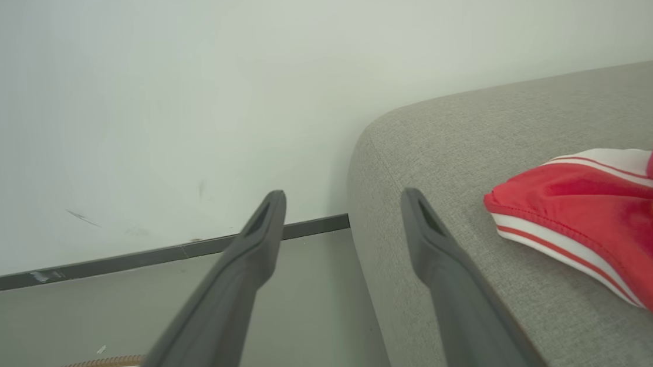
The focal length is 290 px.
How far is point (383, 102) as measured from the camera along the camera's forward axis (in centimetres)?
51.7

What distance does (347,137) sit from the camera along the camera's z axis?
551 millimetres

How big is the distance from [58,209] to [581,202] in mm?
795

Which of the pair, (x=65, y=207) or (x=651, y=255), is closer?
(x=651, y=255)

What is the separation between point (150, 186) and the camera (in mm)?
561

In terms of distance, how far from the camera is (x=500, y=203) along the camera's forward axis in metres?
0.201

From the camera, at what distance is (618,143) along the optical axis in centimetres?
25.2

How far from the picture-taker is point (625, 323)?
0.488 ft

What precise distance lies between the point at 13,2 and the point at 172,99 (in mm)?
222

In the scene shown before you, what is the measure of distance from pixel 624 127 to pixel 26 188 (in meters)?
0.894

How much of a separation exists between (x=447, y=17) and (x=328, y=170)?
1.076ft

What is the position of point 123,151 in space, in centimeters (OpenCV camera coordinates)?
(-35.8, -5.7, 50.9)

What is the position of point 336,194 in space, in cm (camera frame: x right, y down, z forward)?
(2.3, 2.4, 63.7)

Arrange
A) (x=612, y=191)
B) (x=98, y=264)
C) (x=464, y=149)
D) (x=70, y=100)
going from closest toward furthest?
(x=612, y=191), (x=464, y=149), (x=70, y=100), (x=98, y=264)

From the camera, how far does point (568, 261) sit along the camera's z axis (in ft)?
0.547

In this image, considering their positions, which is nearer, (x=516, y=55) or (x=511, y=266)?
(x=511, y=266)

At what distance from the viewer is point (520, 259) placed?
19.5 cm
